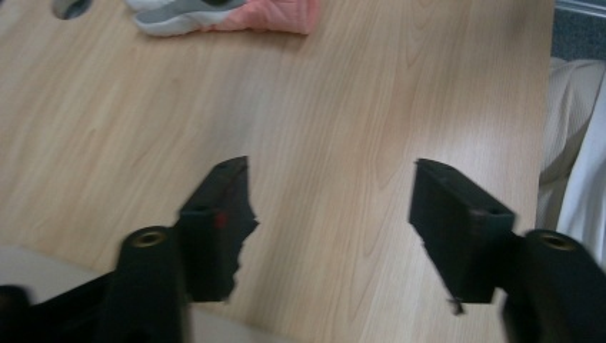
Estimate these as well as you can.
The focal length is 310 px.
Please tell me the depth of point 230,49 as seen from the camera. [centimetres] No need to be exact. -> 32 centimetres.
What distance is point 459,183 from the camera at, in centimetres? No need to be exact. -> 8 centimetres.
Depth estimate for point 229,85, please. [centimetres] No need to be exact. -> 31 centimetres.
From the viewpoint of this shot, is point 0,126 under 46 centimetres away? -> Yes.
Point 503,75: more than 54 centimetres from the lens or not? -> No.
